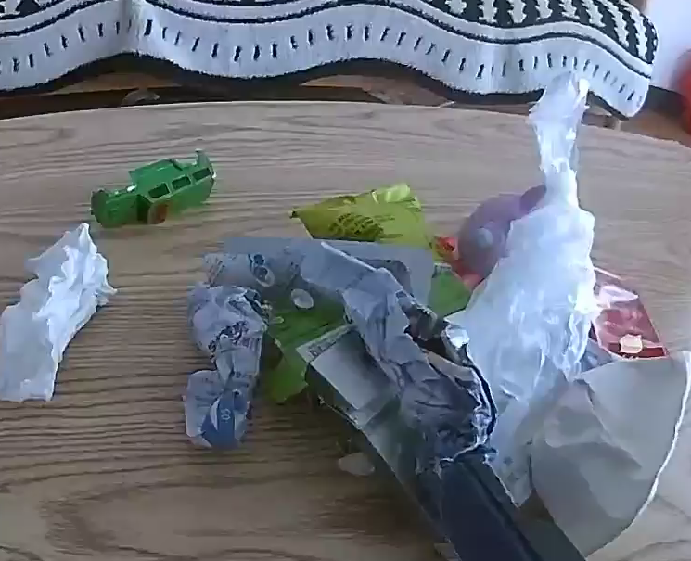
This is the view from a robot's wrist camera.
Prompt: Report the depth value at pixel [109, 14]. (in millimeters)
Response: 794 mm

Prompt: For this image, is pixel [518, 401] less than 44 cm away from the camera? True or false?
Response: True

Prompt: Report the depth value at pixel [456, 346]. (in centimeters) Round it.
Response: 20 cm

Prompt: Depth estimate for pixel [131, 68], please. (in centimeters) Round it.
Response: 85 cm

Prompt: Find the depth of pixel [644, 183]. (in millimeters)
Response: 503 mm

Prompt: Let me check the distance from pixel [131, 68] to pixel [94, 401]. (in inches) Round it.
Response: 30 in

